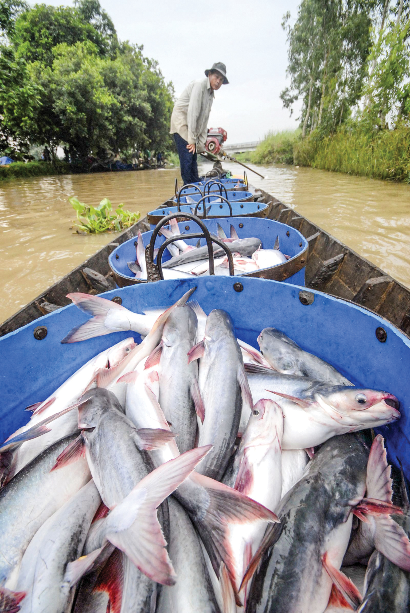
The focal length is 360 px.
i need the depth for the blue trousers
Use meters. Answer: The depth is 4.24 metres.
